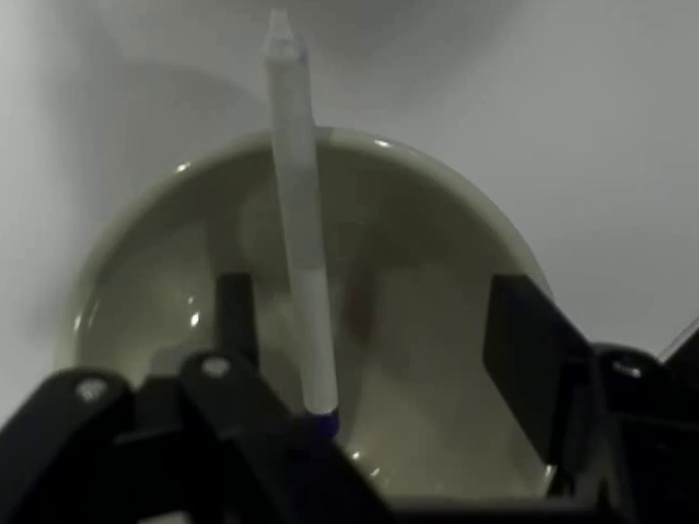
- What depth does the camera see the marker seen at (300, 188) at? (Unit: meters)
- 0.216 m, roughly.
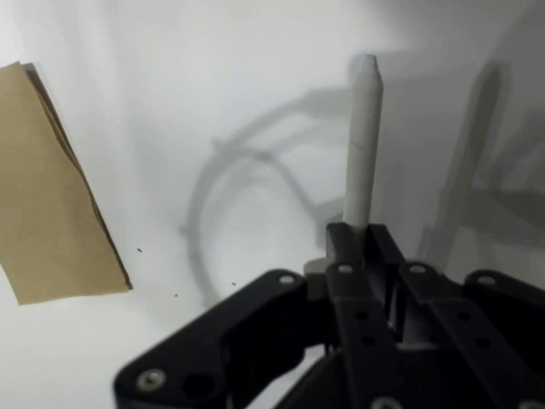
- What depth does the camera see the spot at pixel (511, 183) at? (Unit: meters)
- 0.219 m, roughly.
